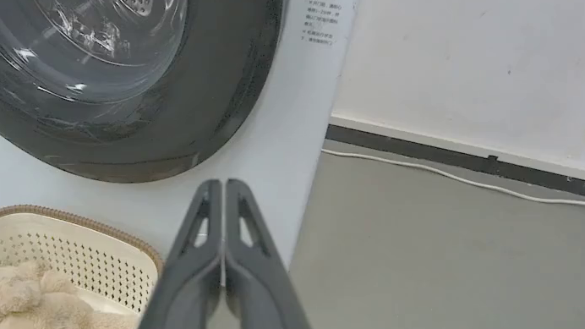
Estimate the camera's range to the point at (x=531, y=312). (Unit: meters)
0.784 m
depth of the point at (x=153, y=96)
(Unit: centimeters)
44.5 cm
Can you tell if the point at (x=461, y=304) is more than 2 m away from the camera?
no
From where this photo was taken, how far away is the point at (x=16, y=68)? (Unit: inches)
19.1 in
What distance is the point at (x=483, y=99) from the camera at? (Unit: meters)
0.990 m
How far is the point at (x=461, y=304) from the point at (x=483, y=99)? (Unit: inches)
17.9 in
